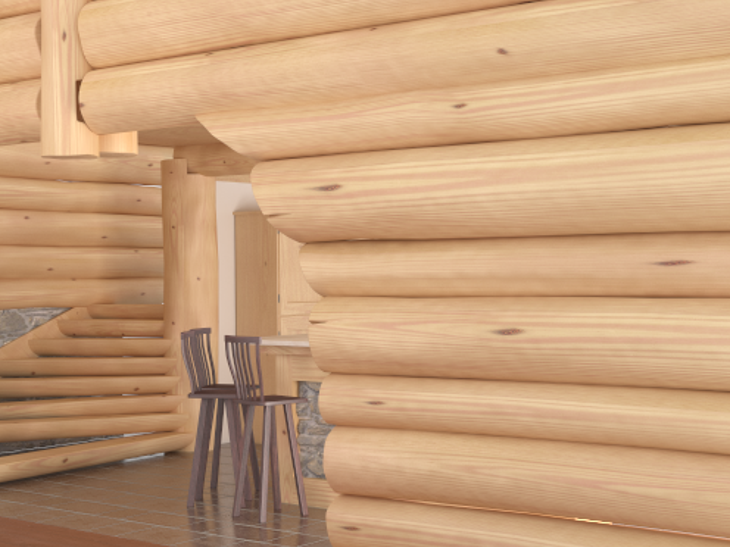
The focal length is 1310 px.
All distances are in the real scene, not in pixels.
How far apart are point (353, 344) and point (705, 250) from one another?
208 cm

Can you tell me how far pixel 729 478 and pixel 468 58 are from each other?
255 cm

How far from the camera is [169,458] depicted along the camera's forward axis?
12.4 metres

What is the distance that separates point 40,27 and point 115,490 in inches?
150

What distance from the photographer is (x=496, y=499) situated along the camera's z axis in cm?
693

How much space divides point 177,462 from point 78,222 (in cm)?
292

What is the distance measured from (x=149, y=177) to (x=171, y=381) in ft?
8.49

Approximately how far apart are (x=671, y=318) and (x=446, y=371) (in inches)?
53.3

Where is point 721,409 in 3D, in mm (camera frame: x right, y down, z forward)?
(1680, 642, 6238)

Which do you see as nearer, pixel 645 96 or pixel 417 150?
pixel 645 96

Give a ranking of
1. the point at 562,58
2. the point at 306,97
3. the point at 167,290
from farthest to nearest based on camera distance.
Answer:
the point at 167,290 > the point at 306,97 > the point at 562,58

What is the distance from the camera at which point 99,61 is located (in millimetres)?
8886

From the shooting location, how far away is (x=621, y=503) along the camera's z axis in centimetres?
648

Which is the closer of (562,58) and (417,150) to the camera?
(562,58)

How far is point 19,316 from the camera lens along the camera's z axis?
1296 cm

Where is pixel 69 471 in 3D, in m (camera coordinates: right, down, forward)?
(-2.65, 1.78, 11.60)

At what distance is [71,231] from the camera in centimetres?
1336

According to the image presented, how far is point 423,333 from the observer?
282 inches

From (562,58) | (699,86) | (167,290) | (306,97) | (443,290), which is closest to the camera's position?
(699,86)

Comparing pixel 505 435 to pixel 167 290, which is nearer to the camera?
pixel 505 435

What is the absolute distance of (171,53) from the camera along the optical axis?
852 centimetres

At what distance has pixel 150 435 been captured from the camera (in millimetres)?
12538

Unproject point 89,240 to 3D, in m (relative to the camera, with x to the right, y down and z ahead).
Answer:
(-2.90, -0.35, 13.60)
